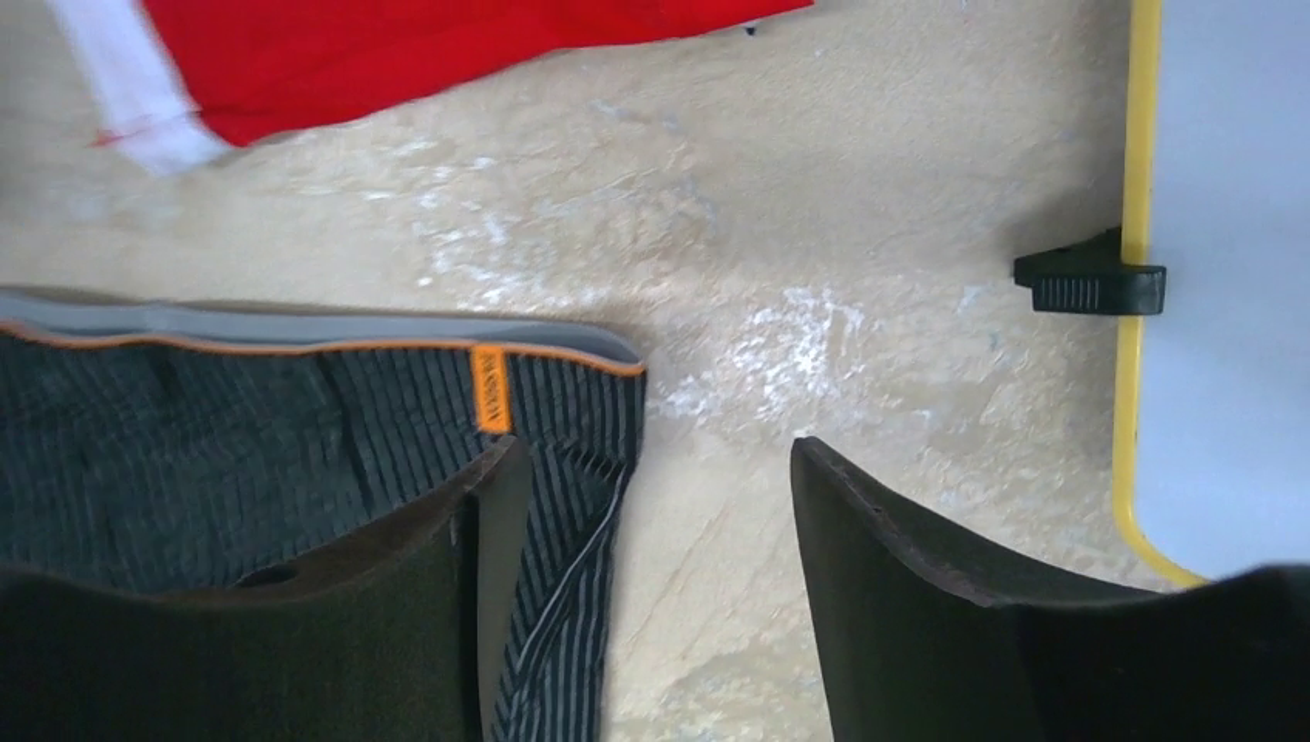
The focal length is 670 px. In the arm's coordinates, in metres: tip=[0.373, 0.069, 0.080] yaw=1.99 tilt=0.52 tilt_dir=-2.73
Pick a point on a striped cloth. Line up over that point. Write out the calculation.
Striped cloth: pixel (198, 459)
Going straight down, the gripper lands at: (661, 348)
Error right in the image ≈ -0.155 m
Error up in the image ≈ -0.037 m
Image right, in the arm's axes = (cos(yaw), sin(yaw)) = (cos(1.99), sin(1.99)) = (-0.407, 0.913)
Image up, in the arm's axes = (-sin(yaw), cos(yaw)) = (-0.913, -0.407)
Move = error right × image right + error up × image up = -0.155 × (-0.407, 0.913) + (-0.037) × (-0.913, -0.407) = (0.097, -0.126) m
Target = tip + move = (0.373, 0.069) + (0.097, -0.126) = (0.470, -0.057) m
Distance to move = √(0.097² + (-0.126)²) = 0.159 m
Lined up before the move (within 0.02 m)? 0.159 ≥ 0.02, so no
